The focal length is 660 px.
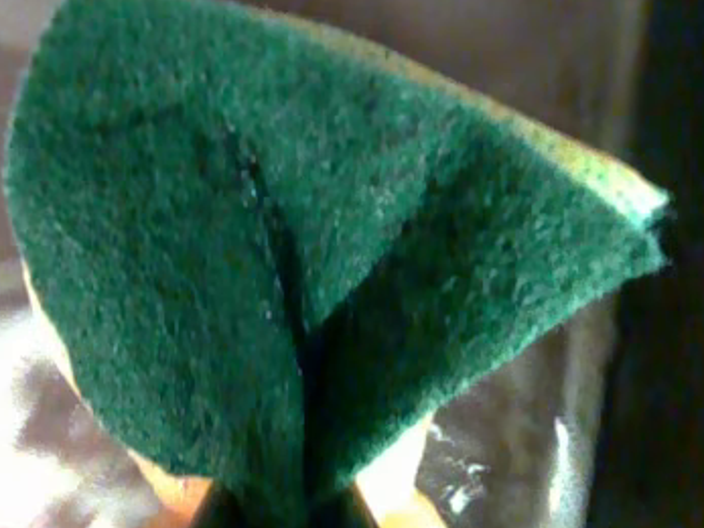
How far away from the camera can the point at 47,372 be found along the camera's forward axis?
0.110 meters

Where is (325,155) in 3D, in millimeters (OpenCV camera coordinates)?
(-3, -13, 79)

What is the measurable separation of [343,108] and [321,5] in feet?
0.103

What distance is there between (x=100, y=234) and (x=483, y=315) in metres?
0.048

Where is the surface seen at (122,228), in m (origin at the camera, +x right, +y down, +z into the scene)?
(-0.029, -0.004, 0.080)

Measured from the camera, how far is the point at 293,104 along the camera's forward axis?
7.9cm

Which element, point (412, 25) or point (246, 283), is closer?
point (246, 283)

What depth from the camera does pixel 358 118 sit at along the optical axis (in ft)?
0.257

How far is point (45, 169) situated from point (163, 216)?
17mm

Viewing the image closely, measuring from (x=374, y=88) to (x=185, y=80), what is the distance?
23 mm

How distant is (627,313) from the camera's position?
11.0cm

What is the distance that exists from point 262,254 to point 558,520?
8.0cm

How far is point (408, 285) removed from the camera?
0.081 meters

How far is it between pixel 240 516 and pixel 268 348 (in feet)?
0.064

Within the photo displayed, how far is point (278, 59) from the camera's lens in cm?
7.8

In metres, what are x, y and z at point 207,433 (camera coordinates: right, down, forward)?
(-0.018, 0.021, 0.081)

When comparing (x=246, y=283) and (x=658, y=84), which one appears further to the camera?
(x=658, y=84)

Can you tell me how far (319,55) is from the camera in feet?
0.255

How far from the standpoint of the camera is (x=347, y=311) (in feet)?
0.273

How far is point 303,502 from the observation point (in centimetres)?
7.7
